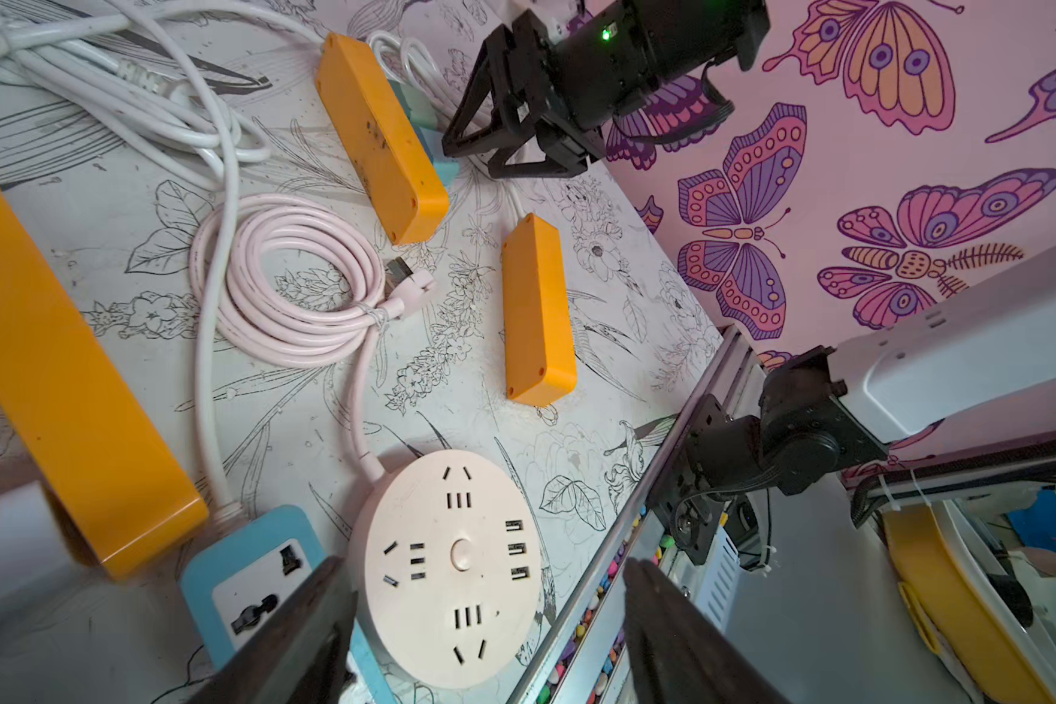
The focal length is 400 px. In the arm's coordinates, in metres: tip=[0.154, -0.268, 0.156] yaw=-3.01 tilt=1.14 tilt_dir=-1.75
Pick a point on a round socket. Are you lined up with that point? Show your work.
Round socket: at (451, 566)
Going straight down, the gripper lands at: (328, 607)
Gap right in the image ≈ 0.055 m
Gap up in the image ≈ 0.018 m
Image right, in the arm's axes = (cos(yaw), sin(yaw)) = (cos(-3.01), sin(-3.01)) = (-0.991, -0.131)
Image up, in the arm's axes = (-sin(yaw), cos(yaw)) = (0.131, -0.991)
Move = gap right × image right + gap up × image up = 0.055 × (-0.991, -0.131) + 0.018 × (0.131, -0.991) = (-0.052, -0.025) m
Goal = tip + move = (0.154, -0.268) + (-0.052, -0.025) = (0.102, -0.293) m
Distance to move = √((-0.052)² + (-0.025)²) = 0.058 m
Lined up (within 0.02 m)? 0.058 ≥ 0.02, so no
